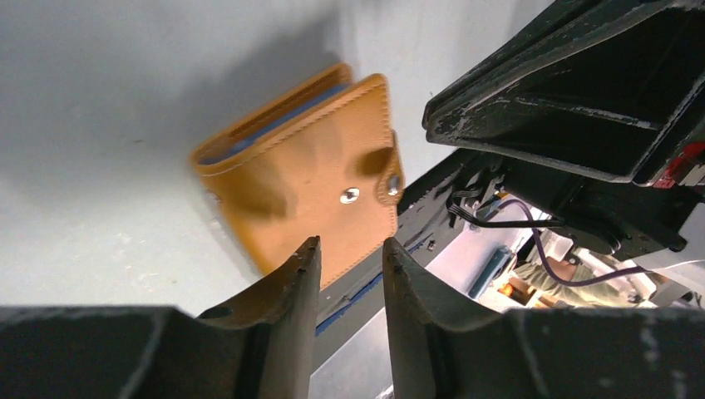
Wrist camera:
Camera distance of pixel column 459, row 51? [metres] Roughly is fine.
Somewhere near 0.21 m.
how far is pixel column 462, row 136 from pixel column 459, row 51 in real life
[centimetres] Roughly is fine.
About 9 cm apart.
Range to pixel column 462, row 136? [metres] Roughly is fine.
Estimated at 0.15 m.
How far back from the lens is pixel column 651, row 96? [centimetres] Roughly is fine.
13 cm or so.
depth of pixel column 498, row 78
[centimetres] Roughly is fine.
Pixel column 498, row 78 sits about 13 cm away.
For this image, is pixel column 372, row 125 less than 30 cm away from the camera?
Yes
